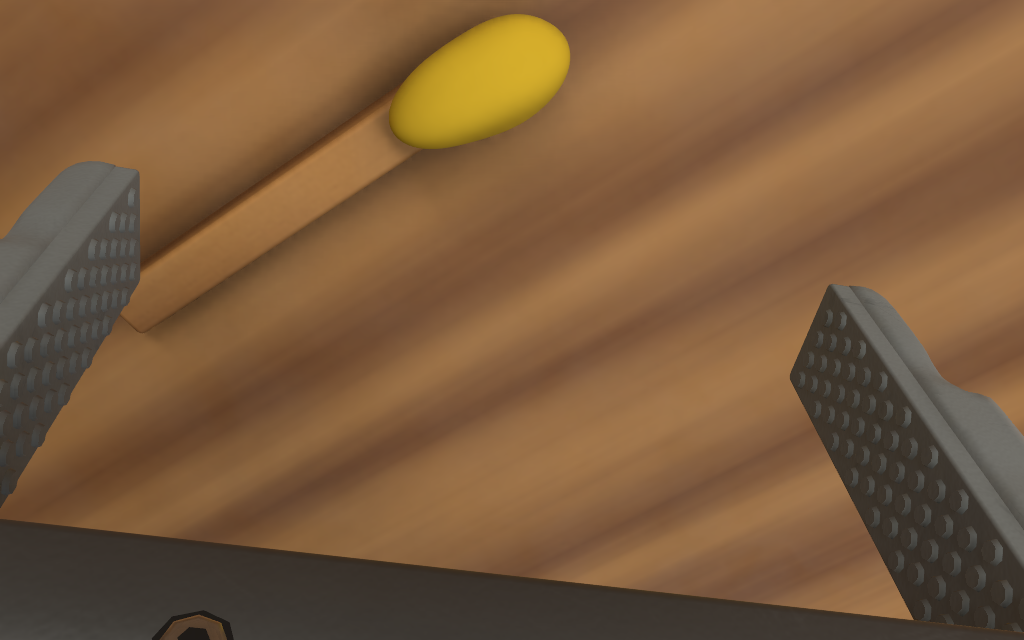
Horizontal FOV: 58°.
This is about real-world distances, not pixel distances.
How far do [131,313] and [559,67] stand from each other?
147 mm

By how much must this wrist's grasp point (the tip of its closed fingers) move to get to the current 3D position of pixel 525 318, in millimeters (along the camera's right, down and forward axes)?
(8, 6, 145)

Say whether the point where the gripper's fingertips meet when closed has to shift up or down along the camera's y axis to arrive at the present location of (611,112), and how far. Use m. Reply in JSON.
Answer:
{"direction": "up", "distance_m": 0.053}

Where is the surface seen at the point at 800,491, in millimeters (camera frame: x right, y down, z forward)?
(107, 63, 342)

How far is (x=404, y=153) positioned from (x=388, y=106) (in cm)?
1.4

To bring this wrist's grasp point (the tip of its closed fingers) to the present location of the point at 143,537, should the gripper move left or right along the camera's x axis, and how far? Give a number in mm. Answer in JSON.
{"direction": "left", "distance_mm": 22}

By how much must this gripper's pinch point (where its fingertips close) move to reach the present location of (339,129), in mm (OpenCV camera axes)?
(-44, -46, 104)

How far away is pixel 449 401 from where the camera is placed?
314 millimetres

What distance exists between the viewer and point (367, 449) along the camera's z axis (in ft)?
1.06

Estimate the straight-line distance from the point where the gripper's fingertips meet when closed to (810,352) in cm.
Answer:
5.6

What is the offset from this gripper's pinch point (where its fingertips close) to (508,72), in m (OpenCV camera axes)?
(0.003, -0.053, 0.070)

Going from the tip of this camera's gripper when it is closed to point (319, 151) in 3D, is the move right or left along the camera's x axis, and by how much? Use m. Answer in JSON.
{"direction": "left", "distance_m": 0.049}

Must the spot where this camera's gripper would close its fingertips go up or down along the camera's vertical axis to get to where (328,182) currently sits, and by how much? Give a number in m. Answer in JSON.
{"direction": "up", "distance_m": 0.032}

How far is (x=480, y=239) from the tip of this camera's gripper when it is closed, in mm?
131

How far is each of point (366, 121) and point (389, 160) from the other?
0.01 m

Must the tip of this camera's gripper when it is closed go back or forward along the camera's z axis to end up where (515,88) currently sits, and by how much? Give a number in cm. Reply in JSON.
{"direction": "forward", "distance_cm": 7.1}

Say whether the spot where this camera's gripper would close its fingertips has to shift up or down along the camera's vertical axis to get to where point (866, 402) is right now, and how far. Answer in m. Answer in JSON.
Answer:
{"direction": "down", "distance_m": 0.019}

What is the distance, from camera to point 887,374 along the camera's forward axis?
0.13m

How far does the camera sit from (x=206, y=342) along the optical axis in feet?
0.98

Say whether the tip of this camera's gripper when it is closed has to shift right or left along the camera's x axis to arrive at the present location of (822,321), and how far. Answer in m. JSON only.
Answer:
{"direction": "right", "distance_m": 0.055}
